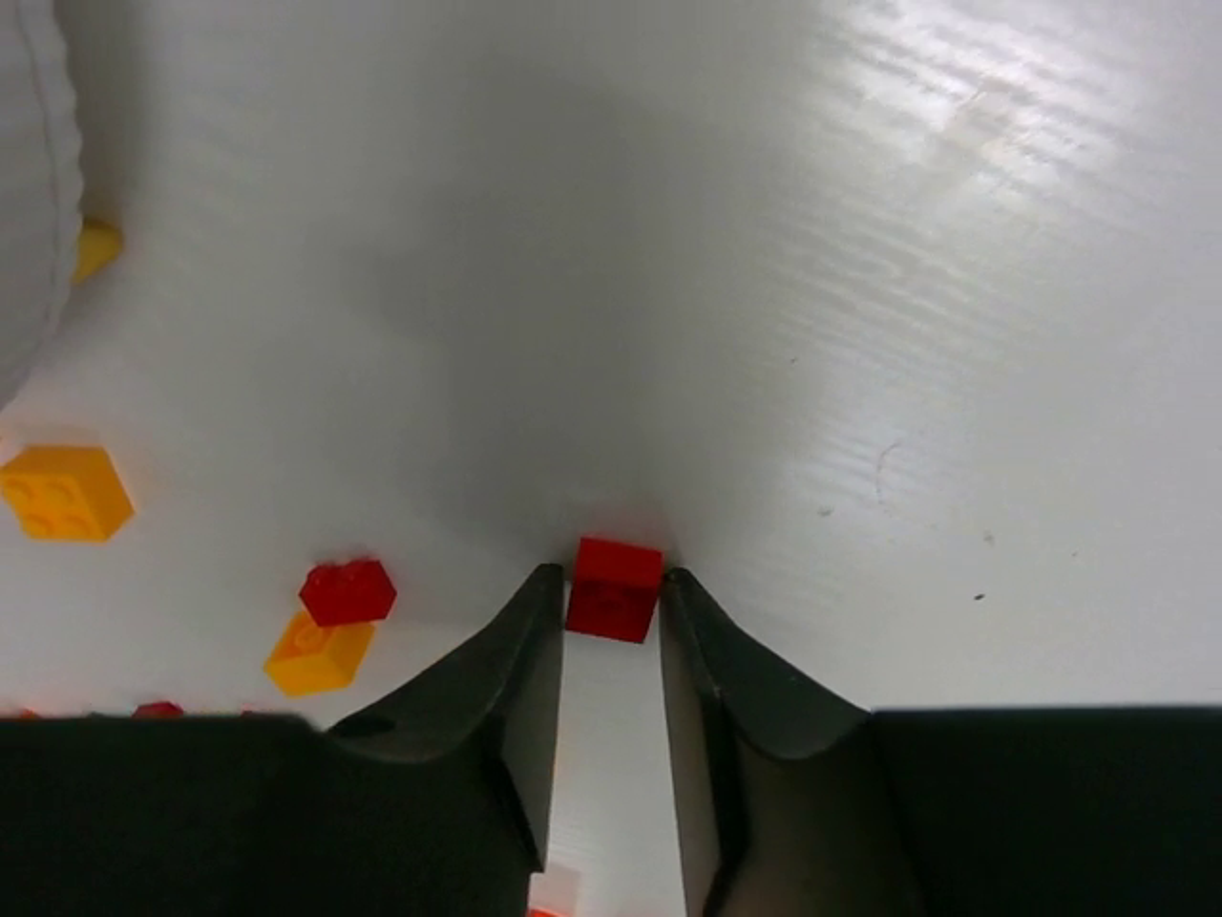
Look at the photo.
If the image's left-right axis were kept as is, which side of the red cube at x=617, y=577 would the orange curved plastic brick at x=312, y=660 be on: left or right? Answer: left
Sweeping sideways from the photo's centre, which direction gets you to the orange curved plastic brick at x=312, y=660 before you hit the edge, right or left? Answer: left
